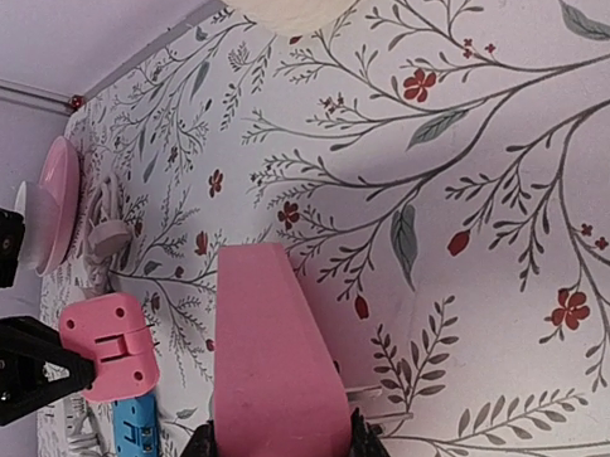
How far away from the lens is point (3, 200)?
60.9 cm

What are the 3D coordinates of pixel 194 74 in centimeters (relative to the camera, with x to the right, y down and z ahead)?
(-8.4, -11.9, 31.1)

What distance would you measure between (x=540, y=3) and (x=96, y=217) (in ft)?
1.43

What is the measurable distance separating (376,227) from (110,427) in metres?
0.34

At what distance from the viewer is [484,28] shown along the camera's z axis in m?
0.15

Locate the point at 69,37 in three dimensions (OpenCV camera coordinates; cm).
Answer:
(-28.3, -23.3, 43.2)

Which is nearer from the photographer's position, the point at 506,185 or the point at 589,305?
the point at 589,305

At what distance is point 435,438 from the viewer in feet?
0.47

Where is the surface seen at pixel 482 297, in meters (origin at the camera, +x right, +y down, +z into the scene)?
(0.062, 0.024, 0.141)

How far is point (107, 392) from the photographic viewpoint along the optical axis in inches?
9.15

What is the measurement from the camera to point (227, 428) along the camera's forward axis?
3.22 inches

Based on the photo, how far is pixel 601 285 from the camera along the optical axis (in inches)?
4.41

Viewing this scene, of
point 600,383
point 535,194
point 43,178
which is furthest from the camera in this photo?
point 43,178

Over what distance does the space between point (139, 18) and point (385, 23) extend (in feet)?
1.04

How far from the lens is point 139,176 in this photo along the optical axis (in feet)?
1.17

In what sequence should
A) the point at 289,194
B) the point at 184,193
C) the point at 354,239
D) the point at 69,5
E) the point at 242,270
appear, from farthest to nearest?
the point at 69,5 > the point at 184,193 > the point at 289,194 > the point at 354,239 > the point at 242,270

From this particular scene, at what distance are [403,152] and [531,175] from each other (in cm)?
5.5

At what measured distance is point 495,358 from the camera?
13.3cm

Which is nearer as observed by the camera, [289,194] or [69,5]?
[289,194]

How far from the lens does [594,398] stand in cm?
10.7

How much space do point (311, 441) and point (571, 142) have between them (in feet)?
0.40

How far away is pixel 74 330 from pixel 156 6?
1.020 ft

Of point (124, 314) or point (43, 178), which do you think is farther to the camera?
point (43, 178)
